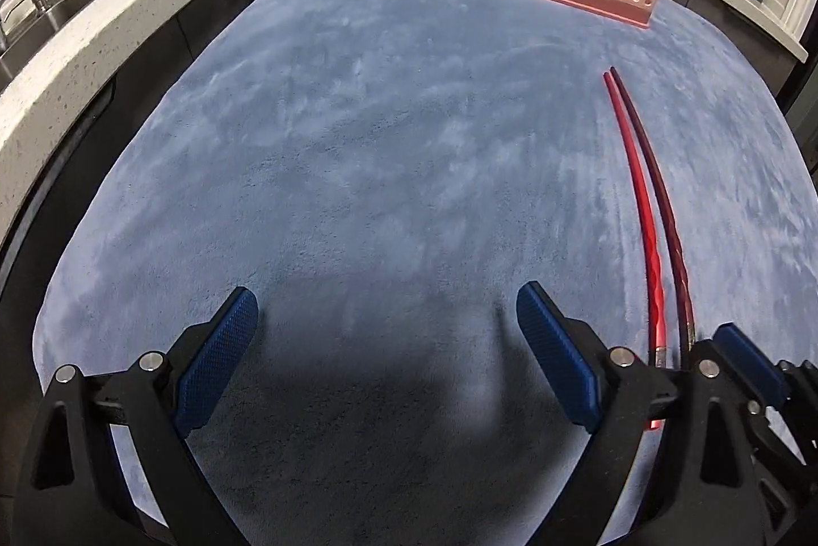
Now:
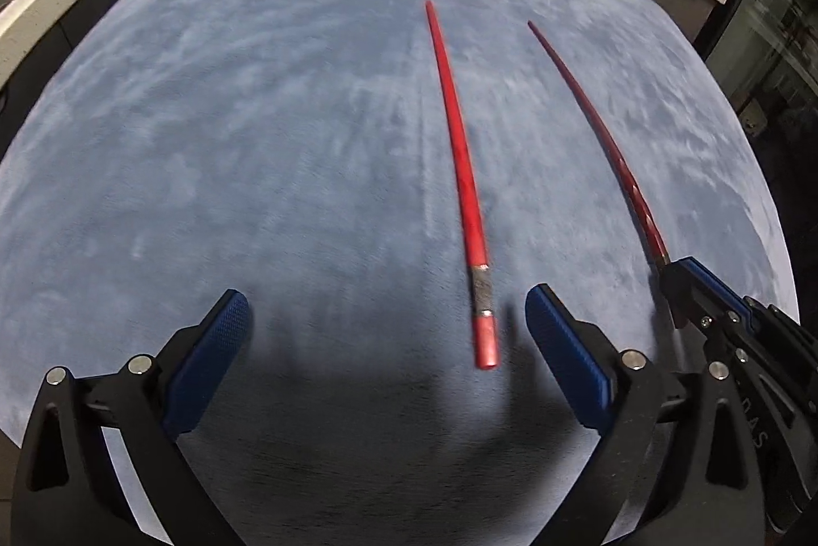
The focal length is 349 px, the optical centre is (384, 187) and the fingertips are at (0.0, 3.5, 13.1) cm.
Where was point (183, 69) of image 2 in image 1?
[370, 108]
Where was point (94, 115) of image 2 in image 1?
[256, 143]
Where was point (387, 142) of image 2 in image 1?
[593, 226]
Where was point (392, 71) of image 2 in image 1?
[588, 150]
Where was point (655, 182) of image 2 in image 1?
[764, 271]
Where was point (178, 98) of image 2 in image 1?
[376, 145]
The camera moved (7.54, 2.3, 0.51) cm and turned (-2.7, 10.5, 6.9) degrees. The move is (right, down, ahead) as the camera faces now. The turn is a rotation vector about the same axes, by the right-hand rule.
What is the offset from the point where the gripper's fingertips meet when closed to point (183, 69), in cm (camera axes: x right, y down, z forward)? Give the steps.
Same point in image 1: (370, 108)
Lens distortion: too large to triangulate
Depth by eye ≈ 18.1 cm
Right of the camera ≈ -12.4 cm
Down from the camera ≈ -7.3 cm
From the fingertips = (right, down, depth) - fingertips = (-12.4, -7.3, 18.1) - (0.0, 3.5, 13.1) = (-12.4, -10.8, 5.0) cm
Would closing now pinch that exact spot? no
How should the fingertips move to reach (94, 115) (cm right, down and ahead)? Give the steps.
Same point in image 1: (256, 143)
Lens distortion: too large to triangulate
Depth by eye ≈ 15.9 cm
Right of the camera ≈ -18.2 cm
Down from the camera ≈ -4.5 cm
From the fingertips = (right, down, depth) - fingertips = (-18.2, -4.5, 15.9) - (0.0, 3.5, 13.1) = (-18.2, -8.0, 2.8) cm
Would closing now pinch that exact spot? no
